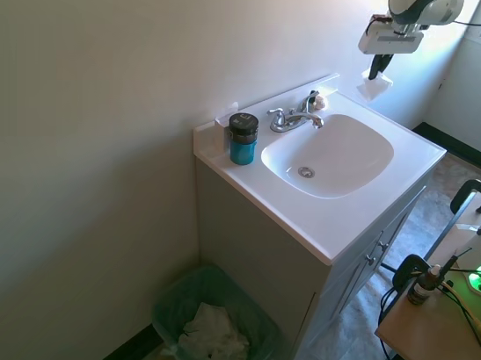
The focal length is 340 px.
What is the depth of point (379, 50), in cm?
93.8
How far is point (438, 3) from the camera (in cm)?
74.3
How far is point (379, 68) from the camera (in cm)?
100.3
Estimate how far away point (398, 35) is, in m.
0.910
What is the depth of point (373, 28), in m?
0.883
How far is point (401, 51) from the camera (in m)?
0.977
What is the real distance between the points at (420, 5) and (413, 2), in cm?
1.6
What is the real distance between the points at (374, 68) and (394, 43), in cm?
9.1
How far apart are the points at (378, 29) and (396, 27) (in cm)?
4.7
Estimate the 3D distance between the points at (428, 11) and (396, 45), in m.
0.203
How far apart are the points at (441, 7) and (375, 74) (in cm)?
28.1
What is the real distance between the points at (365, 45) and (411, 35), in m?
0.150
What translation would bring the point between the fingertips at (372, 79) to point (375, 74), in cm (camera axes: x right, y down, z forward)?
0.0, -0.7, -2.9
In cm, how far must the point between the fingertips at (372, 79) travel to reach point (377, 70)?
4.0
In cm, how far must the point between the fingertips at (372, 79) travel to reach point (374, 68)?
4.1
